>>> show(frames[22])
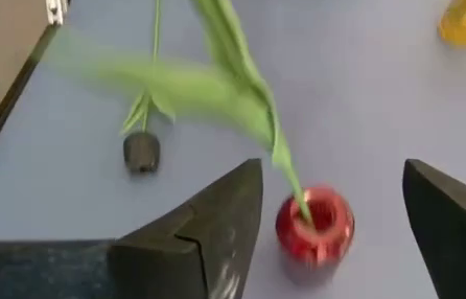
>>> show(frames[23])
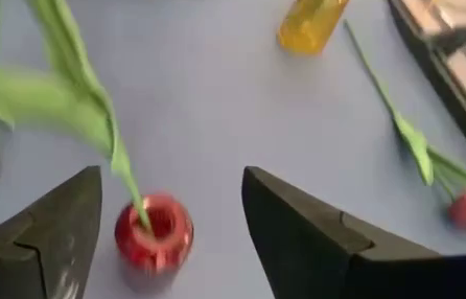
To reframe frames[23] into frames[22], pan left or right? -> left
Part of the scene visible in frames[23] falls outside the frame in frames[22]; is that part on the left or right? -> right
